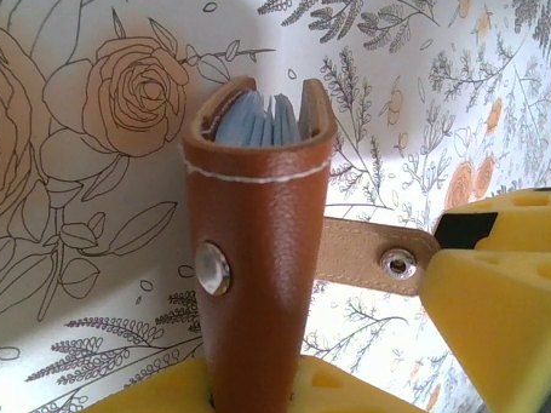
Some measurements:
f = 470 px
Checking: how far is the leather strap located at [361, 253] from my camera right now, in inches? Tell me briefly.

About 4.8 in.

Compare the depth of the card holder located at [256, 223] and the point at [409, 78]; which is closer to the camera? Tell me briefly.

It looks like the card holder located at [256, 223] is nearer.

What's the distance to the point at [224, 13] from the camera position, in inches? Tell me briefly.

It's 4.5 in away.

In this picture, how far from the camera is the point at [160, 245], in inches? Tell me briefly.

Close to 4.6 in.

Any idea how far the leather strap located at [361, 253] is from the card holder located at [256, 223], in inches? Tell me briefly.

It's about 2.9 in.

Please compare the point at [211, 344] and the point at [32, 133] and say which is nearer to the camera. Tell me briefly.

The point at [211, 344] is nearer.

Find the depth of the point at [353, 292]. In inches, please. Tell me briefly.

8.1 in or so.

